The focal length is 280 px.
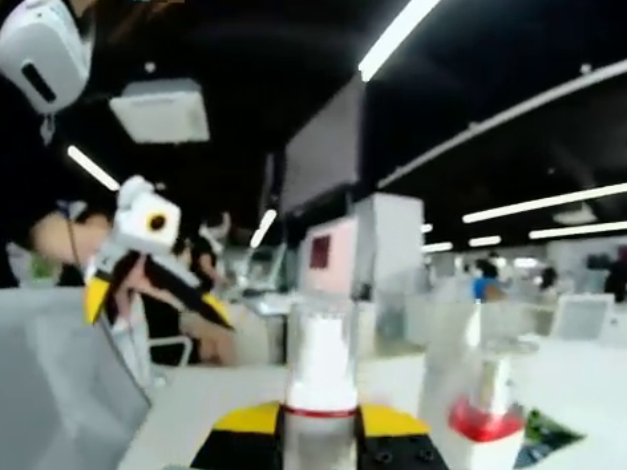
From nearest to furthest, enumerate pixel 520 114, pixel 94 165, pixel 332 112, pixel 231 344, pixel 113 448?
pixel 113 448, pixel 332 112, pixel 231 344, pixel 520 114, pixel 94 165

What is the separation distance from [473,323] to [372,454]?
10.1 cm

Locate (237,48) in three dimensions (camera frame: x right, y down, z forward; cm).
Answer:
(-66.2, -165.0, 199.8)

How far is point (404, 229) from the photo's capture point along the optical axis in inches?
187.76

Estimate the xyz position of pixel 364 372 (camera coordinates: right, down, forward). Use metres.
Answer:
(0.109, 0.290, 0.540)

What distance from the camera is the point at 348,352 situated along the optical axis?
0.310 feet

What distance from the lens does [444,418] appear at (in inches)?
4.83

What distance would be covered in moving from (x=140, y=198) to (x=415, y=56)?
2.66 m

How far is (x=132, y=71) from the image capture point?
1.93 metres

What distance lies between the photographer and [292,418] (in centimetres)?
8.7

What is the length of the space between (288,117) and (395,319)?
3.08m

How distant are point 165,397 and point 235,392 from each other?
0.12 m

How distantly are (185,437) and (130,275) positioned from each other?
213 millimetres

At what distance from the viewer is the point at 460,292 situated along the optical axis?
287.8 cm

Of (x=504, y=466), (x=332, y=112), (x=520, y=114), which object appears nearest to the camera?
(x=504, y=466)

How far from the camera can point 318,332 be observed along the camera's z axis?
0.09m

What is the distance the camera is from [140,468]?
6.45 inches

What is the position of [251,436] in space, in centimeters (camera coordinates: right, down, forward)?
(-2.0, 6.2, 7.0)

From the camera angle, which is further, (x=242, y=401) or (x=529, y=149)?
(x=529, y=149)

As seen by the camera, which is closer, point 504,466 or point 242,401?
point 504,466

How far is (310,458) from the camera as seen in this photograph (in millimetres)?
84

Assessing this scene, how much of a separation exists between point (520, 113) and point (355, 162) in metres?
2.76

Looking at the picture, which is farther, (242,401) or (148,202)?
(242,401)
